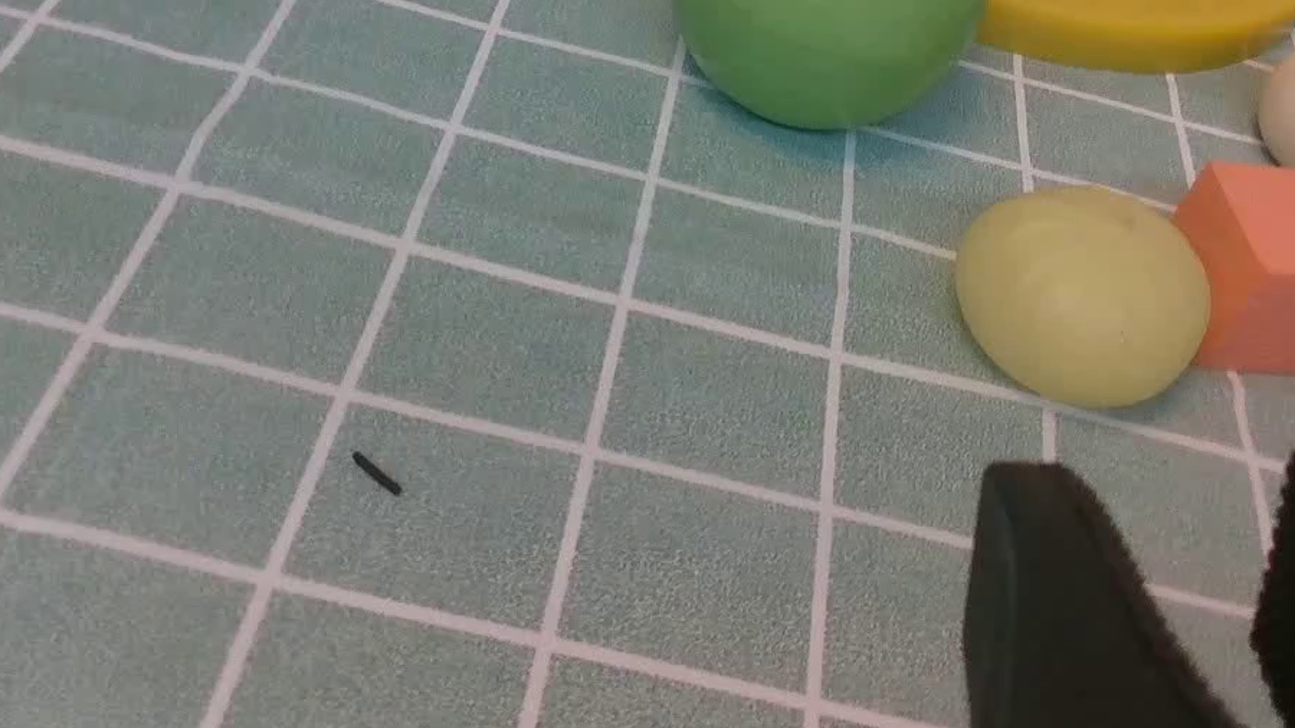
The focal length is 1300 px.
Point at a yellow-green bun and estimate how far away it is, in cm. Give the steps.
Pixel: (1078, 268)
Opposite edges: (959, 297), (1209, 297)
Span in pixels = 1209 - 959 = 250 px
Real span ~ 5.4 cm
Distance from the camera = focal length * real span / span in pixels = 1300 * 5.4 / 250 = 28.1 cm
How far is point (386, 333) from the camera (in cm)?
26.0
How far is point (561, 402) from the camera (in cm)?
26.0
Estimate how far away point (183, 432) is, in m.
0.235
